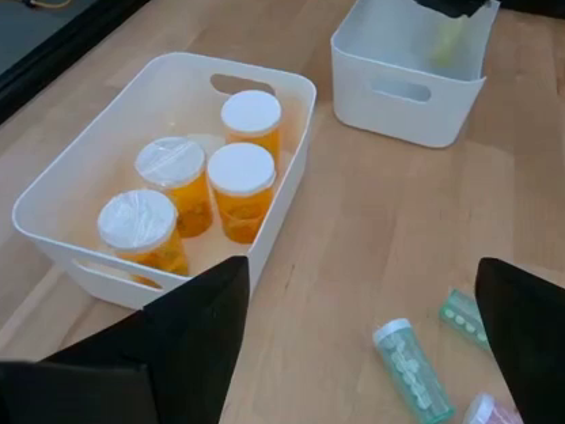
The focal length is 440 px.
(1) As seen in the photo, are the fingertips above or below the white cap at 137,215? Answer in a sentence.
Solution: The fingertips appear below the white cap at 137,215 in the photo.
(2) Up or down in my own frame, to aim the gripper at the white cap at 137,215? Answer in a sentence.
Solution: To aim directly at the white cap at 137,215, the end effector must shift, in its own frame, down.
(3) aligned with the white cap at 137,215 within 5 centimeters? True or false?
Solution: false
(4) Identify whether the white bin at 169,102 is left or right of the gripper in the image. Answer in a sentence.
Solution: Relative to my fingers, the white bin at 169,102 is on my left.
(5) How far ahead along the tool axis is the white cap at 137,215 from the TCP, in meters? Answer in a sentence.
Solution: Moving straight along its axis, the tool tip reaches the level of the white cap at 137,215 after 0.149 meters.
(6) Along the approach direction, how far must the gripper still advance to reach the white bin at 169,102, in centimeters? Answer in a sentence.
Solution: In the gripper's forward direction, the gap from the tips to the white bin at 169,102 measures 28.4 centimeters.
